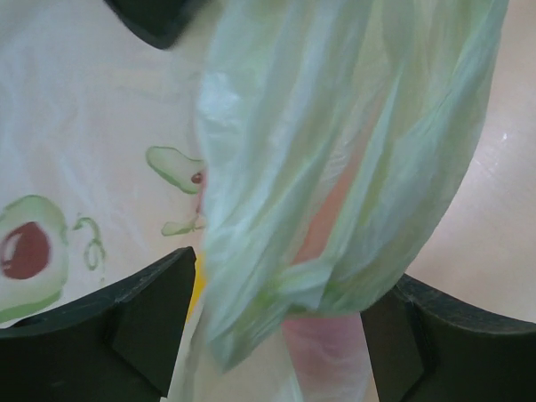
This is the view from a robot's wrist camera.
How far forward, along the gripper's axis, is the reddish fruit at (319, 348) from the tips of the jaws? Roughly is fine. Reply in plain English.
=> Still 12 millimetres.
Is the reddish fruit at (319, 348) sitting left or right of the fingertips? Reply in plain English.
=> Easy: right.
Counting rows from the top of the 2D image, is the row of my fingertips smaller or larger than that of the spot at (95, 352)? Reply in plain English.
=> The row number is smaller for the fingertips.
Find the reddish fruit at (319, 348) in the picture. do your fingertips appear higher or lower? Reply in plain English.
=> The fingertips are higher in the picture.
